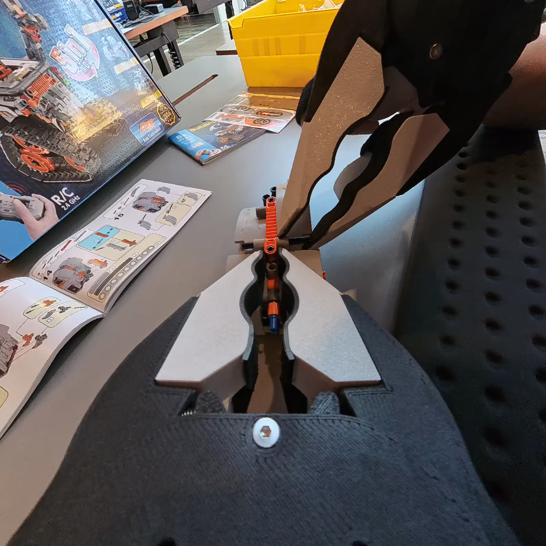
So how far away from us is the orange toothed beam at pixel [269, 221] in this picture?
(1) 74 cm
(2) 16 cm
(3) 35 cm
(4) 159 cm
2
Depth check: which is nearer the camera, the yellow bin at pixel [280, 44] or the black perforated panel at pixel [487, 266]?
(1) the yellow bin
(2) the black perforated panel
2
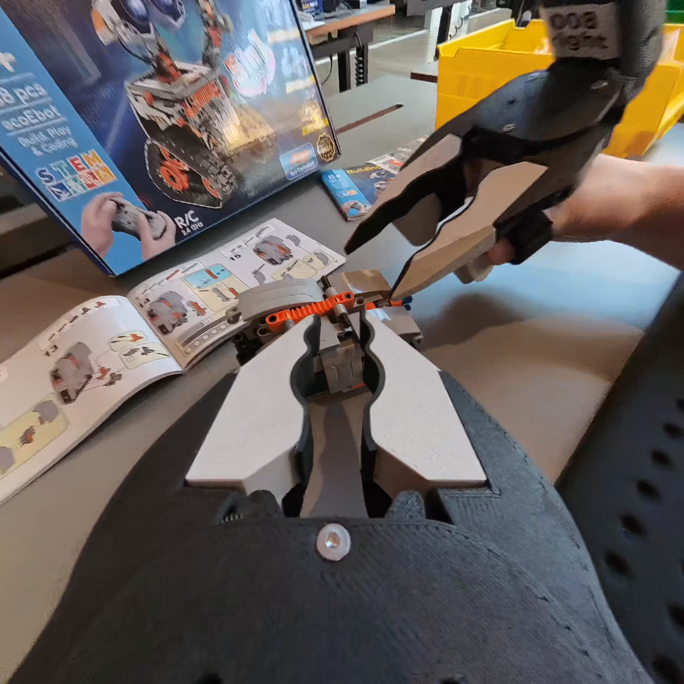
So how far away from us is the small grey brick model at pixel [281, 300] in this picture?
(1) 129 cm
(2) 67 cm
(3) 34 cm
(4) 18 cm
4
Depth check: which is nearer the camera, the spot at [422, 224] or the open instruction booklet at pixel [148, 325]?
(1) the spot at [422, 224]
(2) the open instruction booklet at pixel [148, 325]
1
